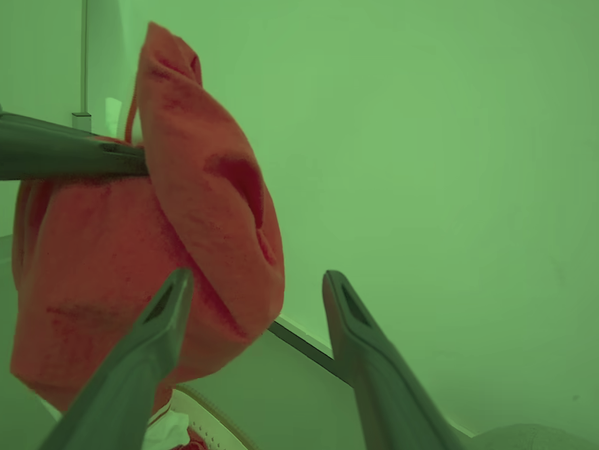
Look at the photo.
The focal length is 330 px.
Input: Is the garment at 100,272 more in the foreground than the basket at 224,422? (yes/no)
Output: yes
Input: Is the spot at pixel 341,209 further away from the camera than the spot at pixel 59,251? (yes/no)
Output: yes
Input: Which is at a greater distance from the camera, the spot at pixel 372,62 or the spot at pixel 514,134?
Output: spot at pixel 372,62
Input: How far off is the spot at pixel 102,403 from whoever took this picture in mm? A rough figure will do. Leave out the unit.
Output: 57
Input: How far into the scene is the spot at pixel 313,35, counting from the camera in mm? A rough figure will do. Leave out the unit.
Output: 662
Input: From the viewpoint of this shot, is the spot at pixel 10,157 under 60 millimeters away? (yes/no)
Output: no
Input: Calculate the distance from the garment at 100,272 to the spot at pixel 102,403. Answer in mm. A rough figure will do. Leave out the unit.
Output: 72
